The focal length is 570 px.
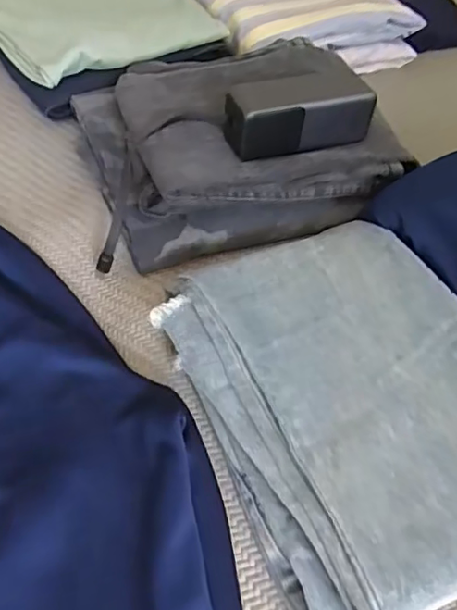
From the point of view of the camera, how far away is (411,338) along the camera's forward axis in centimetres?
43.2

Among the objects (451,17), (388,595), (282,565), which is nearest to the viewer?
(388,595)

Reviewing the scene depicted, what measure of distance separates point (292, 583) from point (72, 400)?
0.592 ft

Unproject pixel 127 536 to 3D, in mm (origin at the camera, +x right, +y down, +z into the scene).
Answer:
(-60, 134, 347)

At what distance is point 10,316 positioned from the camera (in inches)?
16.89

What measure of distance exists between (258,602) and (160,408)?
0.13 meters

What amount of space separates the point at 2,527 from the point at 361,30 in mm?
675

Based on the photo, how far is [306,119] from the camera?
506 mm

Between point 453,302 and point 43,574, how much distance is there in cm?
33.7

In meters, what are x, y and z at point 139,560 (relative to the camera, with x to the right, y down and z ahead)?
(-0.051, 0.145, 0.340)

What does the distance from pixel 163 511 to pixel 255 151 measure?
12.54 inches

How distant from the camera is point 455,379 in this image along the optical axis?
41.3 centimetres

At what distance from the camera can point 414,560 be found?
13.68 inches

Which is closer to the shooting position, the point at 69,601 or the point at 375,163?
the point at 69,601

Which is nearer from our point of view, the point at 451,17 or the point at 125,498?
the point at 125,498

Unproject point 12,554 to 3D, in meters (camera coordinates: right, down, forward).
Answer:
(-0.129, 0.148, 0.351)

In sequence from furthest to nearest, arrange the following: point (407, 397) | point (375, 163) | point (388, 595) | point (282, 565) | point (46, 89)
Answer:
point (46, 89) > point (375, 163) > point (407, 397) > point (282, 565) > point (388, 595)

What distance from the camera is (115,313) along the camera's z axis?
47.2cm

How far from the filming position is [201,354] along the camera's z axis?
1.338 ft

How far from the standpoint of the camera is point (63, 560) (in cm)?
34.6

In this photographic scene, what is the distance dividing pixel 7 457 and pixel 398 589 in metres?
0.25

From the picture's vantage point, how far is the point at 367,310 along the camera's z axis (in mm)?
443

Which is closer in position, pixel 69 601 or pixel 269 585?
pixel 69 601
